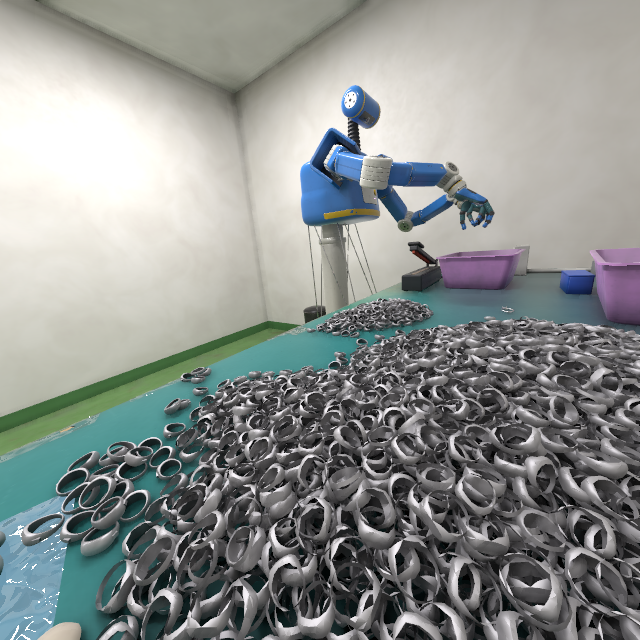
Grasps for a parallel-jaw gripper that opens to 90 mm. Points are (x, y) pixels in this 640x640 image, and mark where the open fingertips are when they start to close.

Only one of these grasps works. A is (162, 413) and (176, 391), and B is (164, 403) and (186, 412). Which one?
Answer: B

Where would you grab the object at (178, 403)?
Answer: [[166, 420], [185, 397]]

